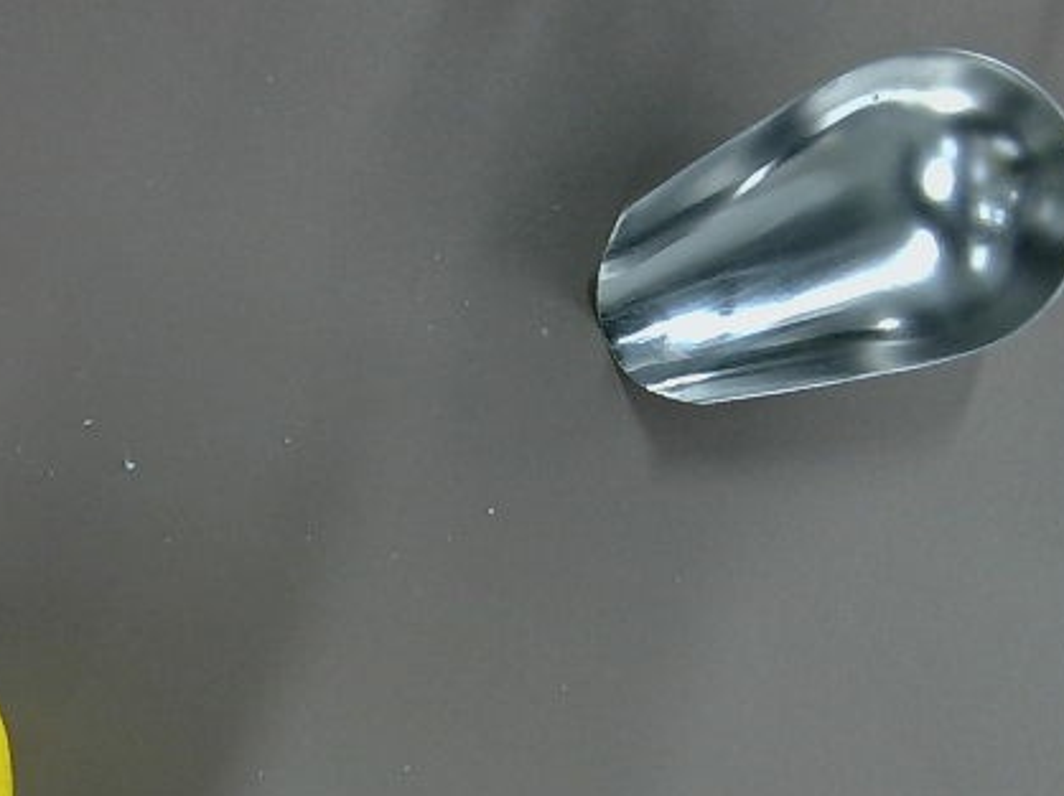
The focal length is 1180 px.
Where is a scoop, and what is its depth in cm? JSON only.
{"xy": [879, 232], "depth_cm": 37.8}
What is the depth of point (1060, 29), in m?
0.41
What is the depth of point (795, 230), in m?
0.38
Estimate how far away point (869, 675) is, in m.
0.39
